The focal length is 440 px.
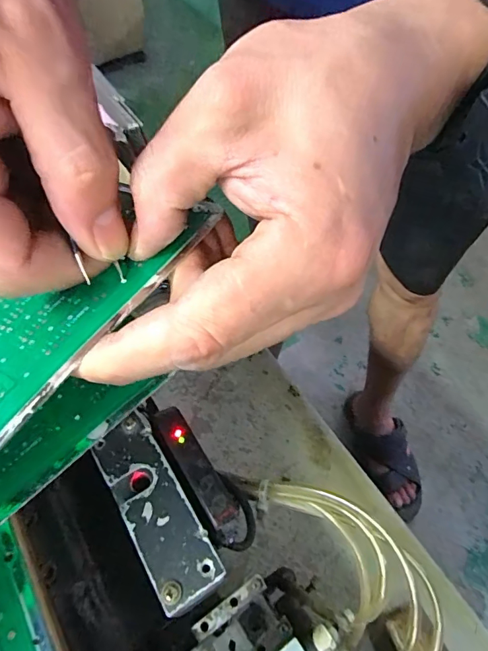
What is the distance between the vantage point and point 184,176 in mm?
133

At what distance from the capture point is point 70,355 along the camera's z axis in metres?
0.134

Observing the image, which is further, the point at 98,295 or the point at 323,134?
the point at 98,295

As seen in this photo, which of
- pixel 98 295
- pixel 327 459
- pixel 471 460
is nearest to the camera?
pixel 98 295

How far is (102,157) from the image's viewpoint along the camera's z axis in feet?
0.421

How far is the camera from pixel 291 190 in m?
0.119

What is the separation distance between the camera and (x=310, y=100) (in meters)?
0.118

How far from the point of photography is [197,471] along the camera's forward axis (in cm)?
19.5

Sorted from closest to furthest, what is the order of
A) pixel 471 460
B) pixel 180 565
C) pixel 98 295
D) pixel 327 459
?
1. pixel 98 295
2. pixel 180 565
3. pixel 327 459
4. pixel 471 460

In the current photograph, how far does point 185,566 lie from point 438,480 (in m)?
1.027

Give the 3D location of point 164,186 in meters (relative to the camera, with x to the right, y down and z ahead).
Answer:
(-0.025, -0.043, 0.135)

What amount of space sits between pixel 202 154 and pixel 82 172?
0.115 ft

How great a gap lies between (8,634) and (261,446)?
0.238 m

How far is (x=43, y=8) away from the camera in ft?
0.358

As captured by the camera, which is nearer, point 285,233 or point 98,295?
point 285,233

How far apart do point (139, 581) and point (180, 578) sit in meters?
0.036

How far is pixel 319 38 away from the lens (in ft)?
0.406

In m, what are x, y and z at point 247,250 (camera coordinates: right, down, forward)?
(0.001, -0.021, 0.121)

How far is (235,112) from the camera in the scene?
120 millimetres

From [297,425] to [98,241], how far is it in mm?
271

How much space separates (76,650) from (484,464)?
3.741 ft

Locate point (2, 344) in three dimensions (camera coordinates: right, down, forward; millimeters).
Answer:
(-79, 6, 145)
